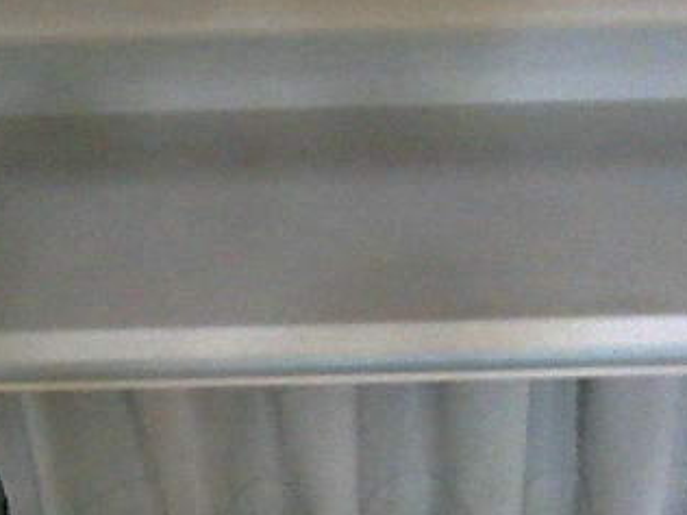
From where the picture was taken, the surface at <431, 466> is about 80.8 centimetres away.
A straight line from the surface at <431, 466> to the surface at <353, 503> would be 8.1 centimetres long.
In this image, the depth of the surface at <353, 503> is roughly 78.7 centimetres.
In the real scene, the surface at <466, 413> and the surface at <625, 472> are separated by 15.0 centimetres, point to point.
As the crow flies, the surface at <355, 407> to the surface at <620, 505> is 25.3 centimetres.
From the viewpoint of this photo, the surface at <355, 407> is 78.6 centimetres away.
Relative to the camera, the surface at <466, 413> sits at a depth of 79.7 centimetres.
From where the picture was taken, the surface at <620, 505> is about 79.8 centimetres away.
